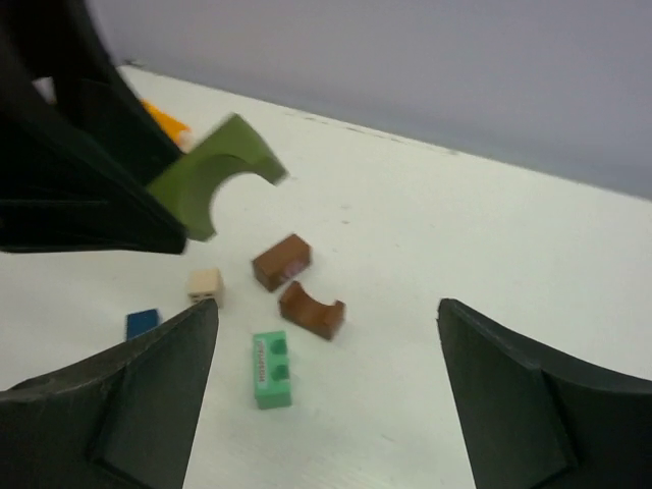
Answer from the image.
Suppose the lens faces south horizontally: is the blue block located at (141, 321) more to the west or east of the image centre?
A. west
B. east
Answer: B
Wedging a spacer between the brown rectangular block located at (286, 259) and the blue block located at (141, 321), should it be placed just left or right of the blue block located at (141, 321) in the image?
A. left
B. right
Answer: B
